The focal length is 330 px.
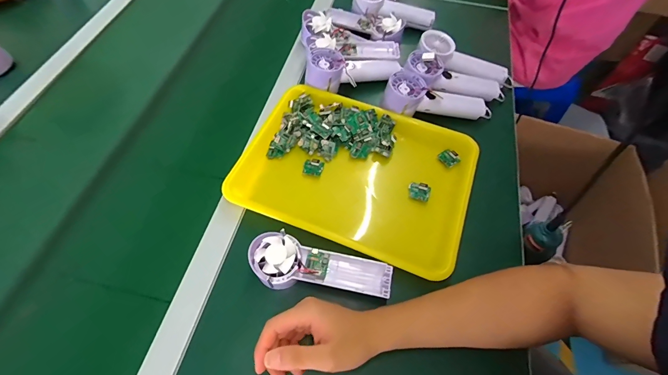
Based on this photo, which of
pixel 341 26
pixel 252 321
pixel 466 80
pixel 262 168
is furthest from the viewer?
pixel 341 26

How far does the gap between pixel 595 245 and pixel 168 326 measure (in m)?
1.307

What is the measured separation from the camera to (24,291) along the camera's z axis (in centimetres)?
47.9

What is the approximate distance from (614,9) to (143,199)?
1301 mm

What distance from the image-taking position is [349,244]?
1.415ft

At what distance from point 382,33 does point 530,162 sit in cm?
76.1

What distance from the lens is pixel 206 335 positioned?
396 mm

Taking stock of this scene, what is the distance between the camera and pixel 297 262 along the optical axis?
410 millimetres

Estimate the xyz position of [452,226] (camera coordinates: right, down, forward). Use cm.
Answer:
(16.5, 5.4, 45.5)

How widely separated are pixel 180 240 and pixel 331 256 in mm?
781

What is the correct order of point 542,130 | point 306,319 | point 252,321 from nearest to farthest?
1. point 306,319
2. point 252,321
3. point 542,130

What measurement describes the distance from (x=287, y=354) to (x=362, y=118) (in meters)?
0.349

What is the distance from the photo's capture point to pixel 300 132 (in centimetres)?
52.0

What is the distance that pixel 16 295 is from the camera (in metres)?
0.470

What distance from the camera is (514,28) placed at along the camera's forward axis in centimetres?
88.8

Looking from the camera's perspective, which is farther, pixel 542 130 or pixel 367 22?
pixel 542 130

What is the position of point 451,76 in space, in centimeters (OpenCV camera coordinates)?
(20.4, -19.3, 56.6)

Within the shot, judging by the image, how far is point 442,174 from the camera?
0.521 metres

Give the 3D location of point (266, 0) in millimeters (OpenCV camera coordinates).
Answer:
(-182, -505, 880)

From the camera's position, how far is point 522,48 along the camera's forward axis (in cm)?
90.8

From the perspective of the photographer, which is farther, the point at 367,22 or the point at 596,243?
the point at 596,243

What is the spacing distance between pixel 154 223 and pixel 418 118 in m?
0.835

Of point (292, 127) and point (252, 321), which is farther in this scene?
point (292, 127)
